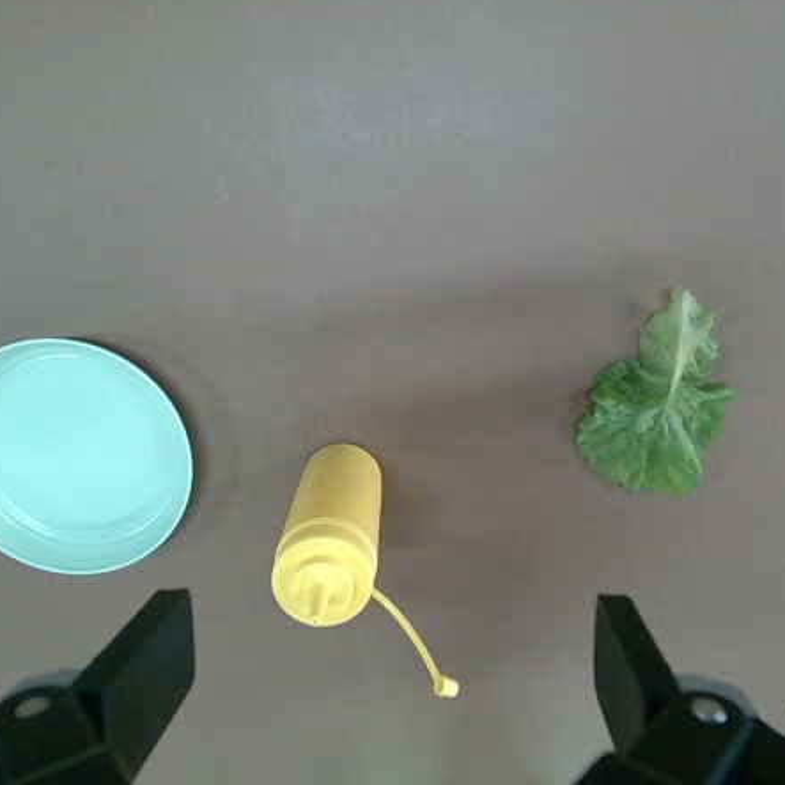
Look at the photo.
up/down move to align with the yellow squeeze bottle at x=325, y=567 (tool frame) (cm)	down: 8.9
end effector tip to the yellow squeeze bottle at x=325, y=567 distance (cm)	25.5
